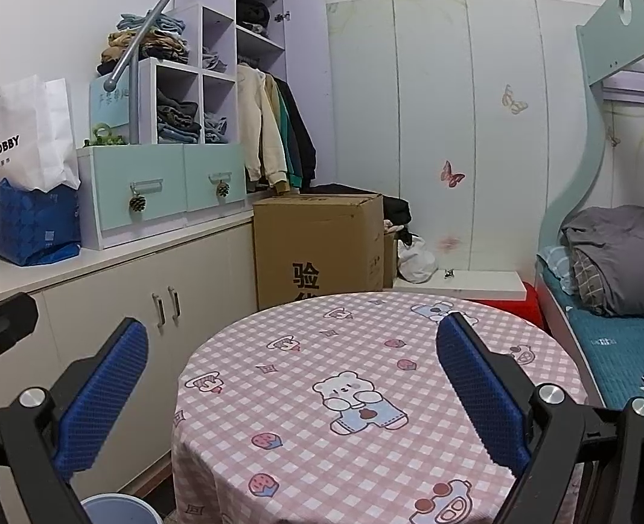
Point to a pink checked cloth.
Answer:
(375, 385)
